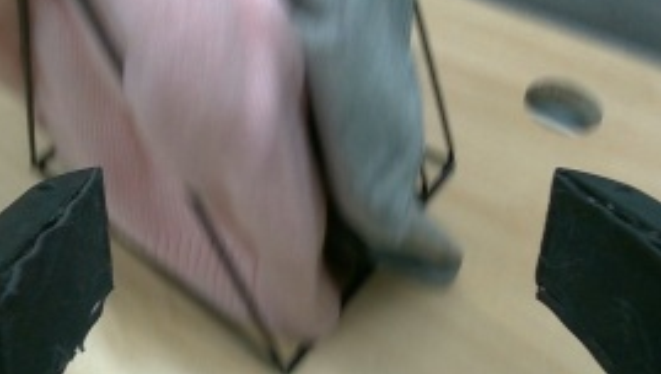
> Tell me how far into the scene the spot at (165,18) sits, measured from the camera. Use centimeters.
13.8 centimeters
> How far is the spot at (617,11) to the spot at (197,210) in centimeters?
162.7 centimeters
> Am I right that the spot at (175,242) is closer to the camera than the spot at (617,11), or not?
yep
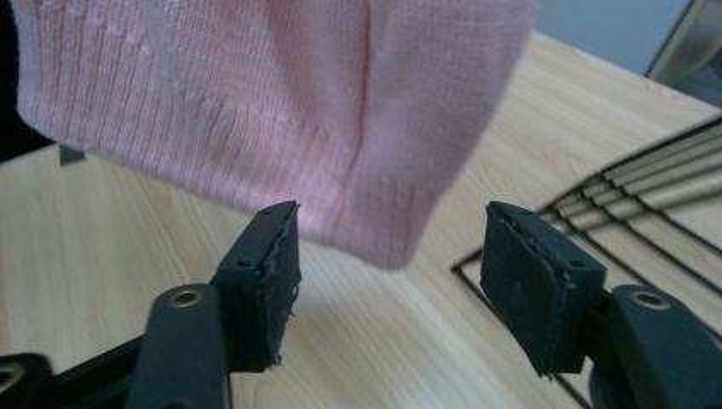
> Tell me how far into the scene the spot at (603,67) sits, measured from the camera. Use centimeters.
41.2 centimeters
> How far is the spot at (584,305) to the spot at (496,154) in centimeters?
27.4 centimeters
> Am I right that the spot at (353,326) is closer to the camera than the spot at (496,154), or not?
yep
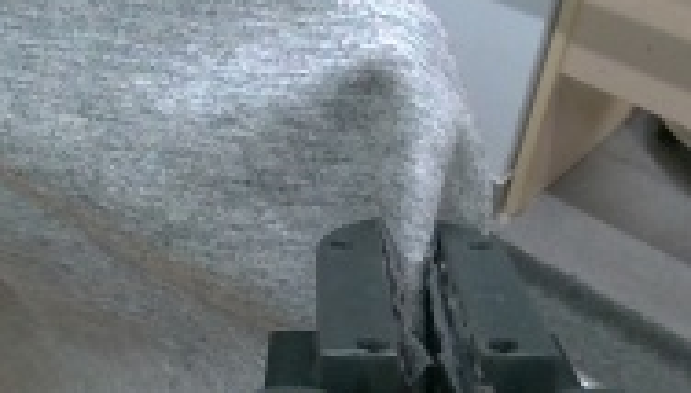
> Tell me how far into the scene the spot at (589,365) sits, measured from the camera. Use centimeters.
127.9 centimeters
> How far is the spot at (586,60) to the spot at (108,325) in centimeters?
132.4 centimeters
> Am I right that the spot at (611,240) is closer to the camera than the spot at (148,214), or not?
nope
